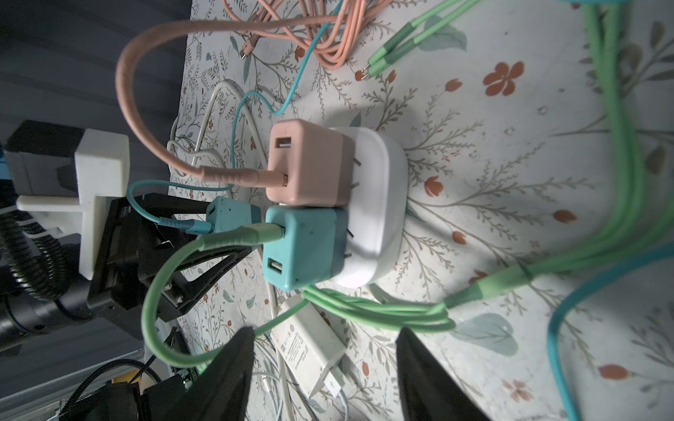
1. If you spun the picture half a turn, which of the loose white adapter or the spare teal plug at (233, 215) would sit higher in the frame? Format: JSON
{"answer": "the loose white adapter"}
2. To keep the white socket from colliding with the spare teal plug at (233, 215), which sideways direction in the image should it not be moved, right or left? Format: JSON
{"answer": "left"}
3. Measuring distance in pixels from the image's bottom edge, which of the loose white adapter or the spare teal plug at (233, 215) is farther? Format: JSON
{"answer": "the spare teal plug"}
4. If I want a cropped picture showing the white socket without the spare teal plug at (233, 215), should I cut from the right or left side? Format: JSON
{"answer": "left"}
